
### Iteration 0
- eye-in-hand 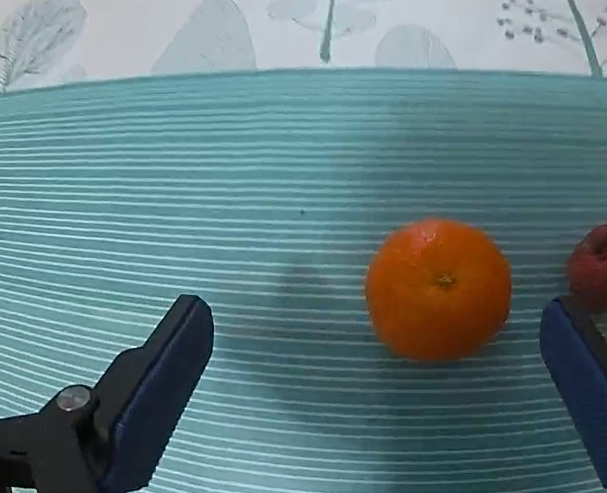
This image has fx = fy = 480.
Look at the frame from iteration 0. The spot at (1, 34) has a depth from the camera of 10 inches.
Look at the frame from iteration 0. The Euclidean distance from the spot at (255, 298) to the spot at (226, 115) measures 3 inches.

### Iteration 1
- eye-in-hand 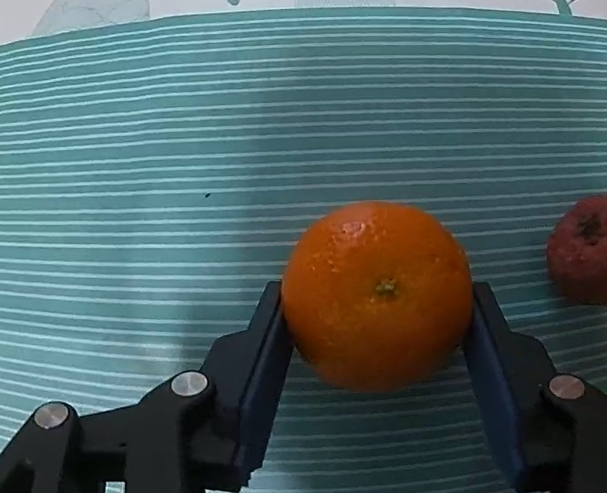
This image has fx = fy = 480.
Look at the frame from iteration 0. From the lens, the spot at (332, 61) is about 8 inches away.

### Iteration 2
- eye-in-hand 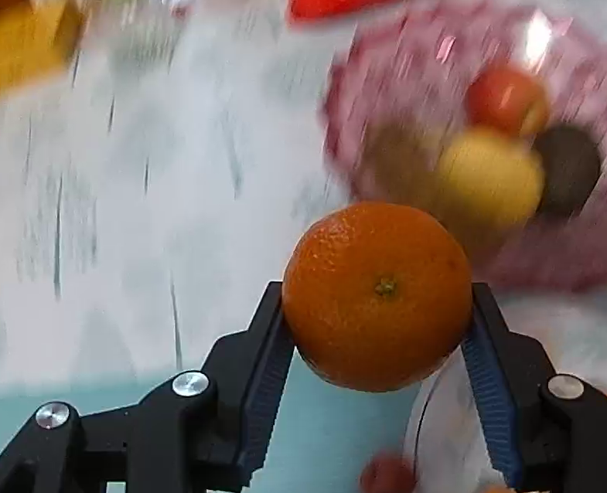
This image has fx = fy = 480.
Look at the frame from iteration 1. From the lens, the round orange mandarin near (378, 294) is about 4 inches away.

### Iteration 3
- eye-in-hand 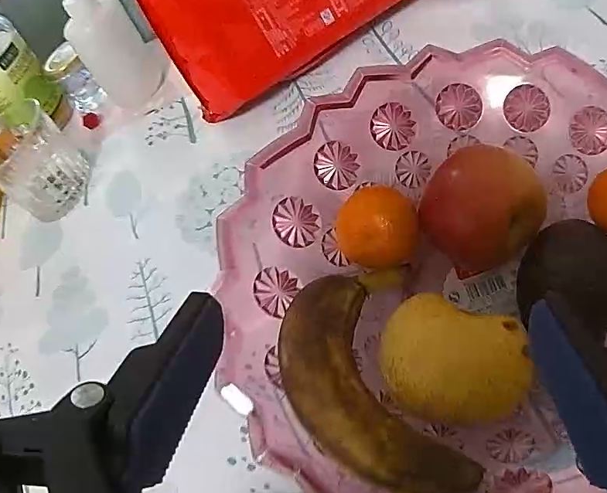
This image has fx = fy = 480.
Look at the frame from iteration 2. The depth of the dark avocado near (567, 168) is 11 inches.
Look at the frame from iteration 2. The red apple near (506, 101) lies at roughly 12 inches from the camera.
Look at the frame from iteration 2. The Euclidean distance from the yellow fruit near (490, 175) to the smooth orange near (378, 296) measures 8 inches.
